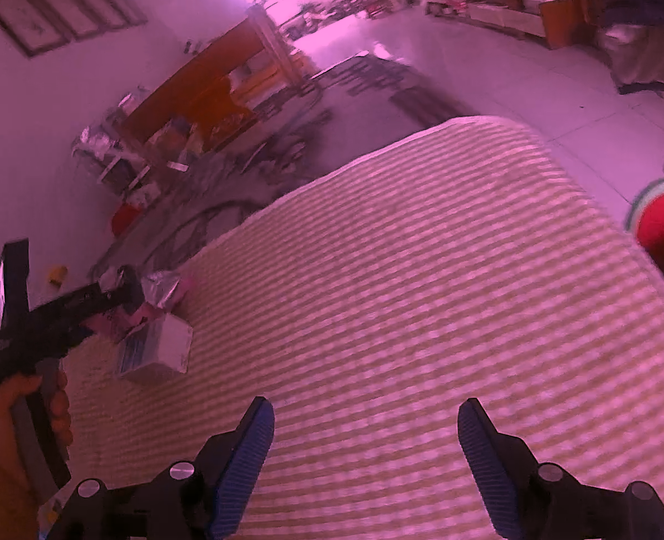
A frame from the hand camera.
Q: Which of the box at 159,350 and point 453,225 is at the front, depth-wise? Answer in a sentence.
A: Of the box at 159,350 and point 453,225, the camera is closer to point 453,225.
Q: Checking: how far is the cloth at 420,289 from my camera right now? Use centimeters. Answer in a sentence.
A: The photo places the cloth at 420,289 at a depth of 22.5 cm.
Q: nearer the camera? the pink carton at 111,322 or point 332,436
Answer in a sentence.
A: Between the pink carton at 111,322 and point 332,436, the one that comes first in depth is point 332,436.
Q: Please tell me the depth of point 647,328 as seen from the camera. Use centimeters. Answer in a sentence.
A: Measured from the camera, point 647,328 is 12.9 cm away.
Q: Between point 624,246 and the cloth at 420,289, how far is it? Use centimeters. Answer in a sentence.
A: Measured in 3D, the distance from the cloth at 420,289 to point 624,246 is 14.6 cm.
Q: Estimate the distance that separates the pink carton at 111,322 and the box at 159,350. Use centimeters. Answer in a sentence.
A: The real-world distance between the pink carton at 111,322 and the box at 159,350 is approximately 8.3 cm.
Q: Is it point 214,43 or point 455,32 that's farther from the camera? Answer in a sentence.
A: Looking at point 214,43 and point 455,32, the one further back is point 455,32.
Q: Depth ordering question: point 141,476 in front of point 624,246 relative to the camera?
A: No.
